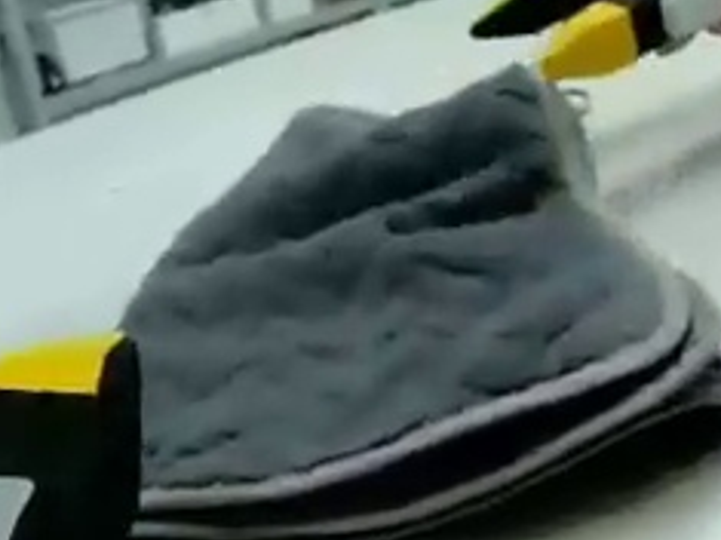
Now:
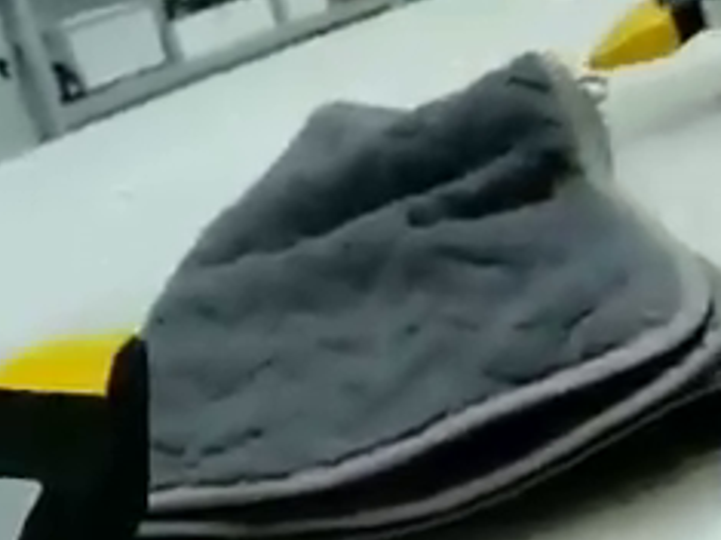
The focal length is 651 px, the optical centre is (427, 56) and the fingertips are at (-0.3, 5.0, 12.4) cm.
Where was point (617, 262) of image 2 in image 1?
[600, 277]
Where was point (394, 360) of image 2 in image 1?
[372, 366]
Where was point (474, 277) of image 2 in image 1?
[453, 286]
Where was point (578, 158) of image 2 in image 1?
[562, 173]
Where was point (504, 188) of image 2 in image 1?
[486, 200]
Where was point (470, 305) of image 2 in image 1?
[450, 314]
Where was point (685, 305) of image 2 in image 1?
[665, 321]
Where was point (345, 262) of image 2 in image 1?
[324, 267]
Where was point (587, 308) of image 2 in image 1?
[568, 322]
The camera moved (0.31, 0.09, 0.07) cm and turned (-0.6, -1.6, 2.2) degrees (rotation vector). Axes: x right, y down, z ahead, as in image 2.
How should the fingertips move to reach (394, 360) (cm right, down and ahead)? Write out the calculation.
In image 1: (372, 366)
Lens distortion: too large to triangulate
Depth by eye ≈ 15.3 cm
Right of the camera ≈ -0.9 cm
Down from the camera ≈ 7.7 cm
From the fingertips = (right, down, depth) - fingertips = (-0.9, 7.7, 15.3) - (-0.3, 5.0, 12.4) = (-0.6, 2.7, 2.9) cm
If I closed now, would that point be between the fingertips? no
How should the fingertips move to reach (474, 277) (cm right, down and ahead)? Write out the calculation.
In image 1: (453, 286)
Lens distortion: small
With the camera's turn undone = (453, 286) rotated by (0.6, 1.6, -2.2) degrees = (480, 277)
Disparity in x = 480 - 474 = 6 px, too small to triangulate
Depth by eye ≈ 18.4 cm
Right of the camera ≈ 1.4 cm
Down from the camera ≈ 6.5 cm
From the fingertips = (right, down, depth) - fingertips = (1.4, 6.5, 18.4) - (-0.3, 5.0, 12.4) = (1.7, 1.5, 6.0) cm
If I closed now, would that point be between the fingertips? no
